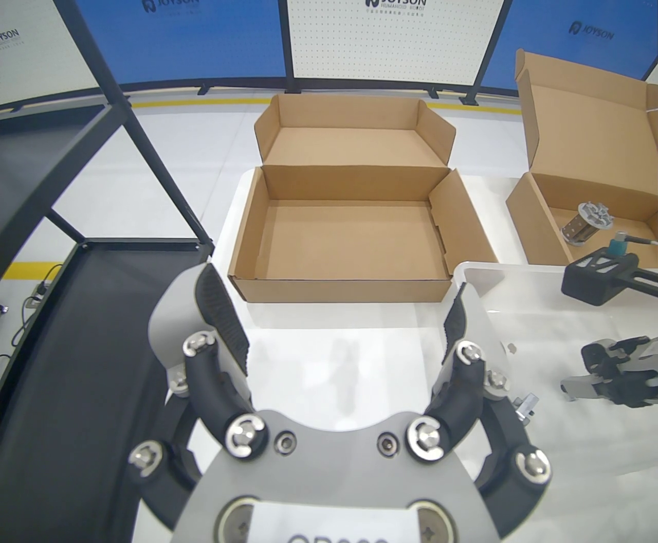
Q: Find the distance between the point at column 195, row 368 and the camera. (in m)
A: About 0.076 m
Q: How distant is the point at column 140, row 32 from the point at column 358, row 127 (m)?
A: About 1.891 m
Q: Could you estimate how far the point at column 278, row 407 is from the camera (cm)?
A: About 26.4 cm
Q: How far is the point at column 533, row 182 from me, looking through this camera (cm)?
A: About 38.1 cm
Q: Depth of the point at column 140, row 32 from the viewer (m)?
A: About 1.363 m
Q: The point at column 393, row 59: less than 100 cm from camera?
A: No
